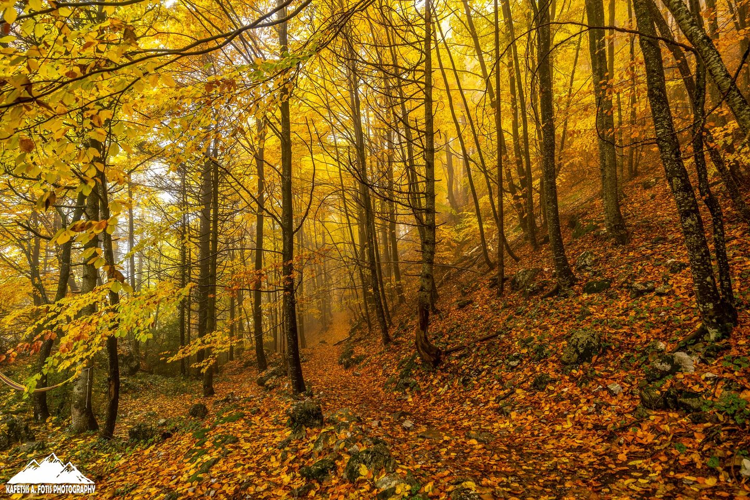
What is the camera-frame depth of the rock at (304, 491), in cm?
367.8
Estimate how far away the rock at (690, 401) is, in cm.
362.1
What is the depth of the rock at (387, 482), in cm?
344.7
